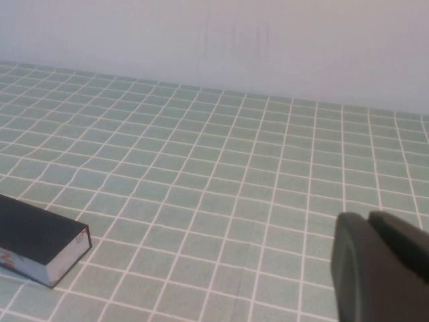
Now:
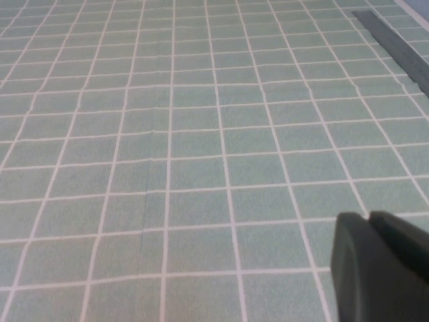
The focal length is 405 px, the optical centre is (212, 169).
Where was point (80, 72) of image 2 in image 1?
[205, 172]
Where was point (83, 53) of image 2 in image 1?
[210, 154]
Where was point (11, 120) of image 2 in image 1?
[151, 204]
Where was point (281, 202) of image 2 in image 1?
out of view
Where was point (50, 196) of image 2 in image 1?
[170, 279]
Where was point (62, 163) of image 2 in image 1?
[181, 252]
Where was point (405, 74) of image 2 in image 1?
out of view
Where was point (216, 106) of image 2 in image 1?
[304, 232]
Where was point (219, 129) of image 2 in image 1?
[302, 255]
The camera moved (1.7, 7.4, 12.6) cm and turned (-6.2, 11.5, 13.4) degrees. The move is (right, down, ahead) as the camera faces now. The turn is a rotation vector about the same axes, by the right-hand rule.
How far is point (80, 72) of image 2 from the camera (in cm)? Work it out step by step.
In image 1: (205, 172)
Lens distortion: small
With the camera's turn undone = (205, 172) rotated by (6.2, -11.5, -13.4) degrees = (118, 139)
Parallax in y = 139 - 72 = 67 px
Pixels from centre = 139 - 169 = -30 px
Depth = (focal length × move down - pixels from centre × move ahead) / parallax = (405 × 7.4 - (-30) × 12.6) / 67 = (2997 - (-378)) / 67 = 3375 / 67 = 50.4 cm
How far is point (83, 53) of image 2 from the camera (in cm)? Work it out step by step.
In image 1: (210, 154)
Lens distortion: small
With the camera's turn undone = (210, 154) rotated by (6.2, -11.5, -13.4) degrees = (119, 120)
Parallax in y = 120 - 53 = 67 px
Pixels from centre = 120 - 169 = -49 px
Depth = (focal length × move down - pixels from centre × move ahead) / parallax = (405 × 7.4 - (-49) × 12.6) / 67 = (2997 - (-617.4)) / 67 = 3614.4 / 67 = 53.9 cm
